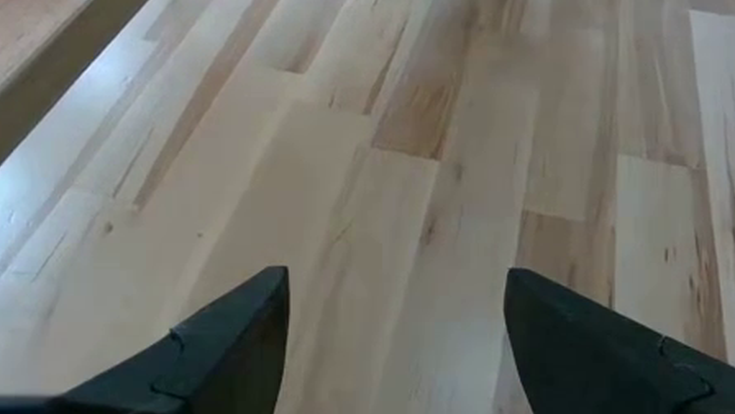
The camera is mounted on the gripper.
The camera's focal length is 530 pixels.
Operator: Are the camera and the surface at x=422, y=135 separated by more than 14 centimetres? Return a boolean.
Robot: true
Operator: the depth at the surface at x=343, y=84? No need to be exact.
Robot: 31 centimetres
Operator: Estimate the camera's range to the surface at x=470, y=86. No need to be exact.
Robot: 31 centimetres
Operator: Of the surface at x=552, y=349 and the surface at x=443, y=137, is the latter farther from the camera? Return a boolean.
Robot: true
